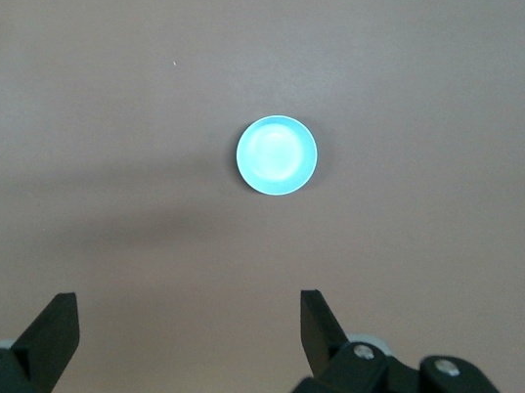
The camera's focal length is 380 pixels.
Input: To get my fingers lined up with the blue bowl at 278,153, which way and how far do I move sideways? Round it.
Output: right: 11 centimeters
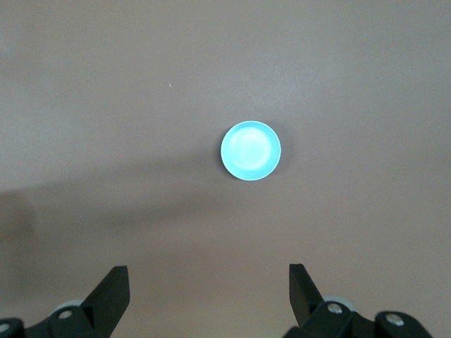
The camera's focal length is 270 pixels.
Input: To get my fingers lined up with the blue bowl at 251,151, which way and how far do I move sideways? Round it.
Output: right: 6 centimeters
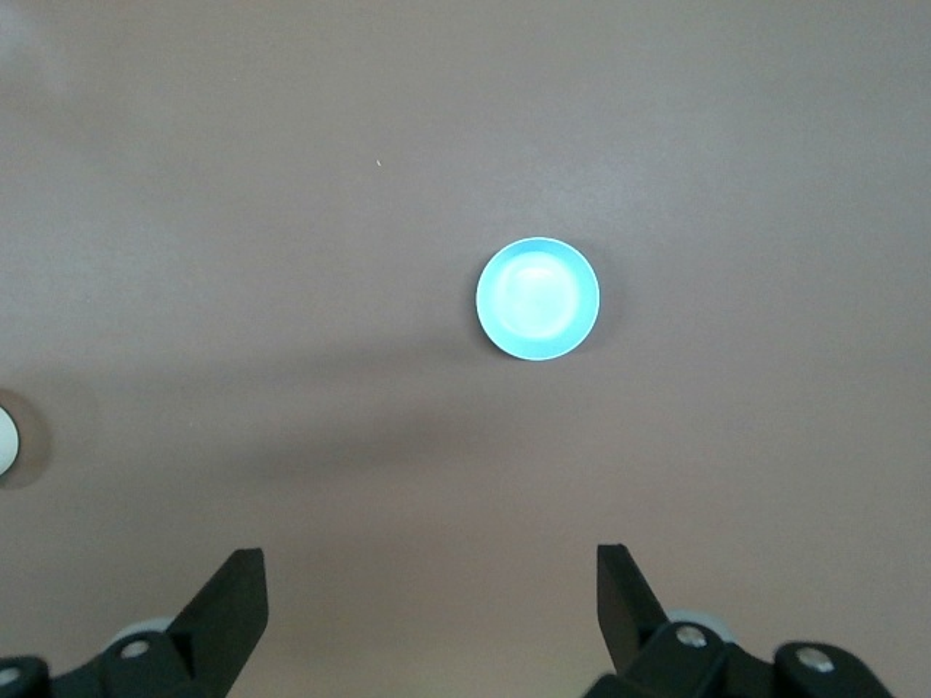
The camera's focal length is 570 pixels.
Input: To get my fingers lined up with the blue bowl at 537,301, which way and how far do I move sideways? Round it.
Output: right: 8 centimeters
